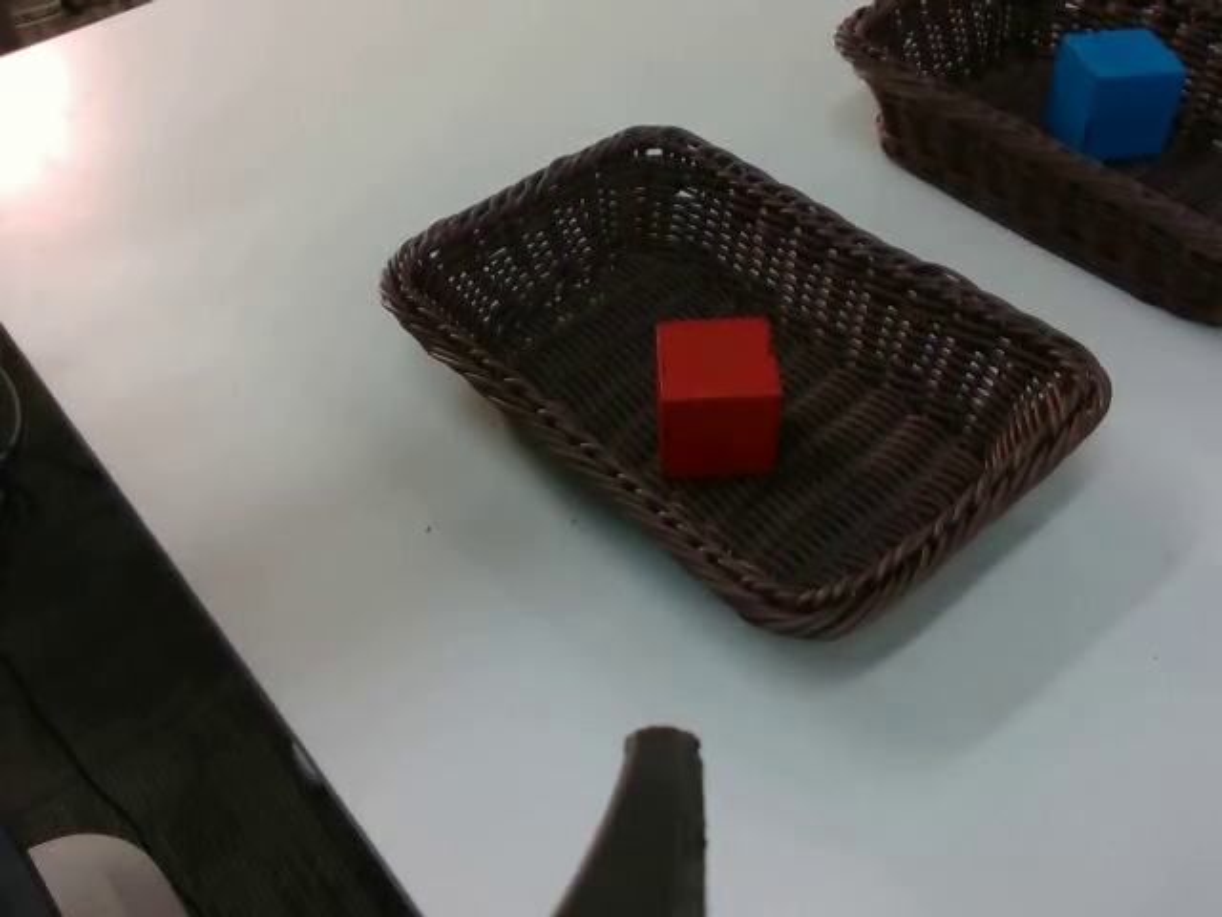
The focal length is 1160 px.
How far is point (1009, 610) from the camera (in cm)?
47.1
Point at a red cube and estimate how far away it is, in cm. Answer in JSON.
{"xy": [716, 396], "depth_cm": 47.5}
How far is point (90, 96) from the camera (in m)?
0.78
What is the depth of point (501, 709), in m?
0.45
